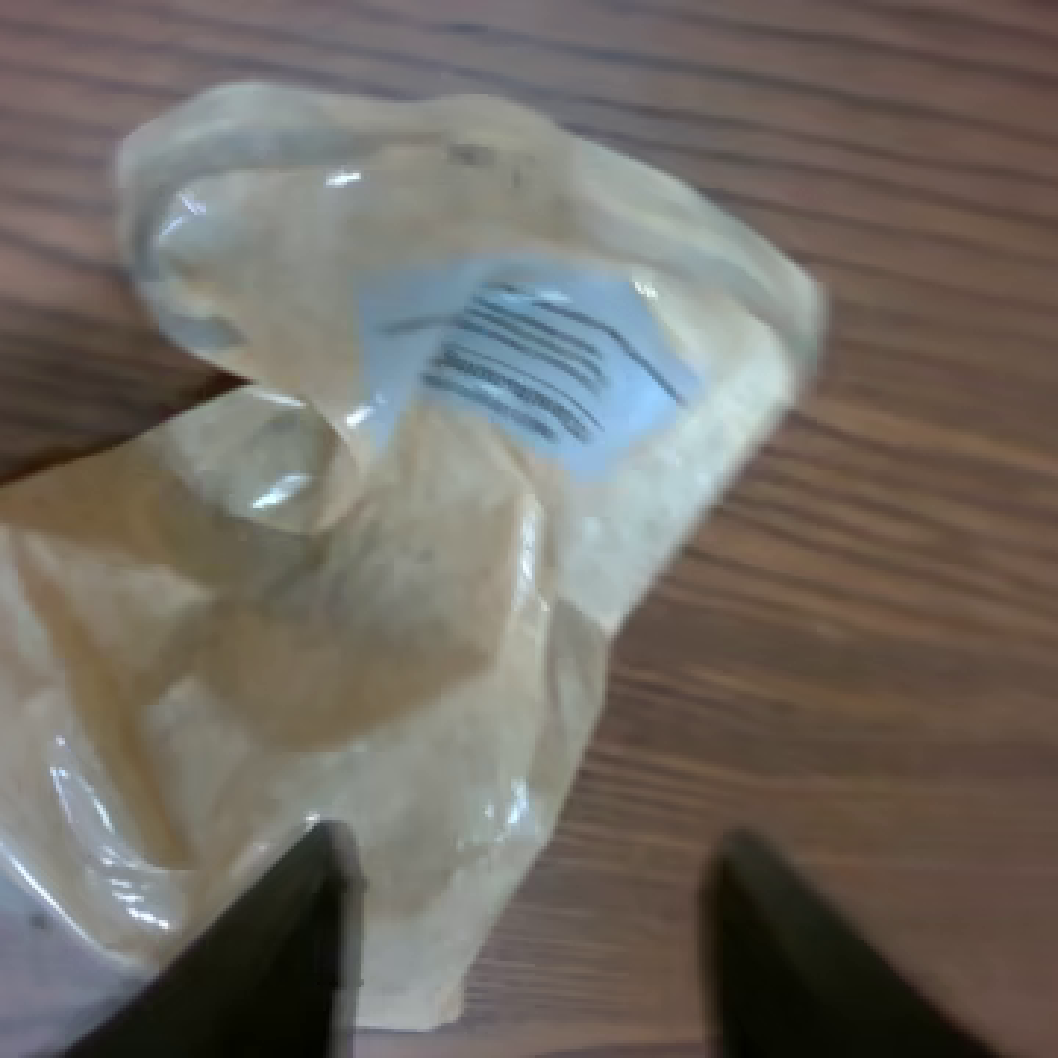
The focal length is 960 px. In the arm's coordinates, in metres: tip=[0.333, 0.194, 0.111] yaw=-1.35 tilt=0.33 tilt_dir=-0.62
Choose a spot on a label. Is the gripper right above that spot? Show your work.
Label: pixel (518, 339)
Spot straight below the gripper: (427, 652)
Offset right in the image: about 0.016 m
Offset up in the image: about 0.051 m
Image right, in the arm's axes = (cos(yaw), sin(yaw)) = (cos(-1.35), sin(-1.35)) = (0.219, -0.976)
Image up, in the arm's axes = (-sin(yaw), cos(yaw)) = (0.976, 0.219)
Move = offset right * image right + offset up * image up = 0.016 * (0.219, -0.976) + 0.051 * (0.976, 0.219) = (0.053, -0.004) m
Target = tip + move = (0.333, 0.194) + (0.053, -0.004) = (0.386, 0.190) m
Distance to move = sqrt(0.053^2 + (-0.004)^2) = 0.053 m
Lined up (within 0.02 m)? 0.053 >= 0.02, so no
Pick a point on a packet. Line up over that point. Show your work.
Packet: pixel (245, 633)
Spot straight below the gripper: (427, 652)
Offset right in the image: about -0.029 m
Offset up in the image: about 0.004 m
Image right, in the arm's axes = (cos(yaw), sin(yaw)) = (cos(-1.35), sin(-1.35)) = (0.219, -0.976)
Image up, in the arm's axes = (-sin(yaw), cos(yaw)) = (0.976, 0.219)
Move = offset right * image right + offset up * image up = -0.029 * (0.219, -0.976) + 0.004 * (0.976, 0.219) = (-0.002, 0.029) m
Target = tip + move = (0.333, 0.194) + (-0.002, 0.029) = (0.331, 0.223) m
Distance to move = sqrt((-0.002)^2 + 0.029^2) = 0.029 m
Already lined up (within 0.02 m)? 0.029 >= 0.02, so no
